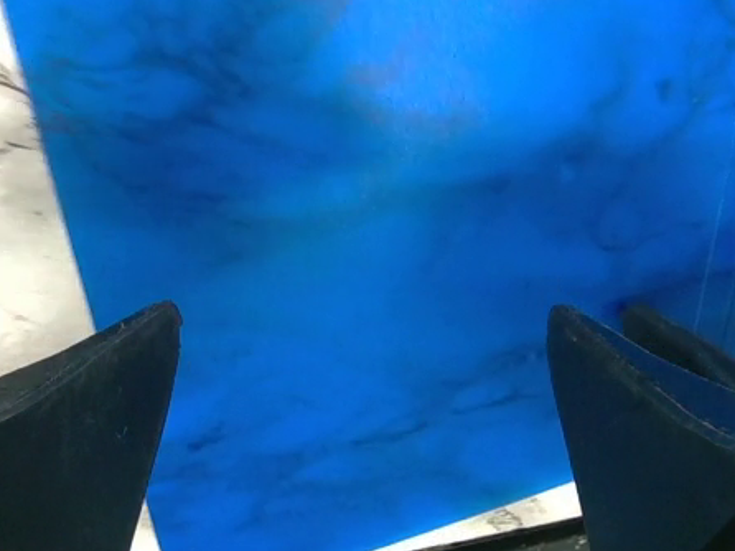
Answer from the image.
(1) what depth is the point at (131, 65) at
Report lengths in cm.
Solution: 16.3
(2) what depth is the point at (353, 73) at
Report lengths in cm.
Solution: 18.2
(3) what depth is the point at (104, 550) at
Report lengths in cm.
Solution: 11.5
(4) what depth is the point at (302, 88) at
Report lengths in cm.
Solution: 17.9
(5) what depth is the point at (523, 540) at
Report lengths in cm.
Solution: 31.8
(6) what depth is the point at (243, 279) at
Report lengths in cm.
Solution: 20.1
